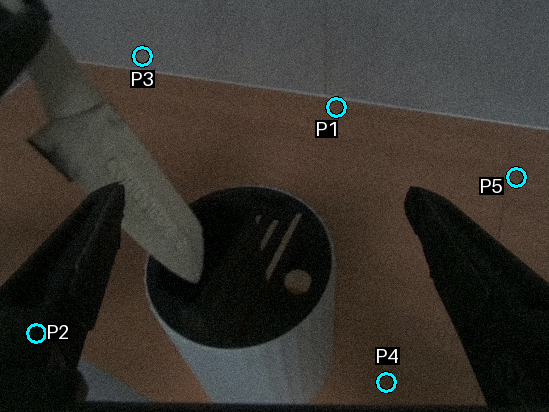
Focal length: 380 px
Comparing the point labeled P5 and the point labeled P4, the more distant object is the point labeled P5.
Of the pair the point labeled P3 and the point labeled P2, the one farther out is the point labeled P3.
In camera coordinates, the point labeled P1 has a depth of 29.3 in.
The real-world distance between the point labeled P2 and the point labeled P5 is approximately 25.7 in.
